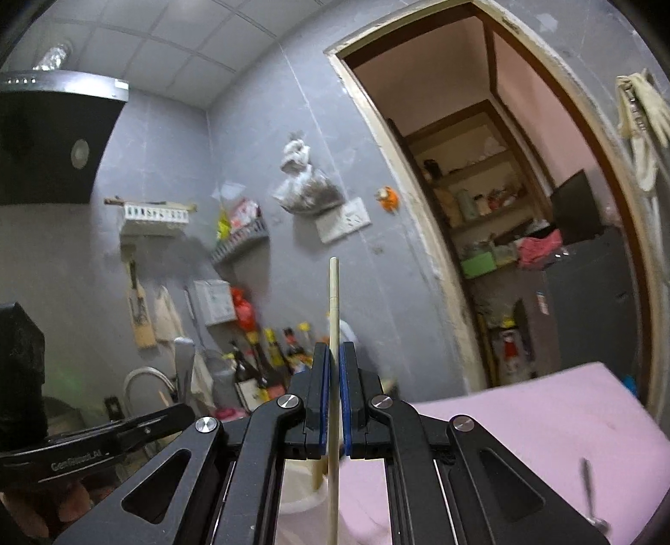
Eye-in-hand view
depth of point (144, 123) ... 83.9 cm
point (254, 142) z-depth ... 100.7 cm
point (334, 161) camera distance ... 81.7 cm
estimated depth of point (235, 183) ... 106.7 cm
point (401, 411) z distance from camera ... 7.0 cm
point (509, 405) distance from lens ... 32.6 cm
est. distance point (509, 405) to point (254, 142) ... 121.9 cm
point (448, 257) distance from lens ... 69.8 cm
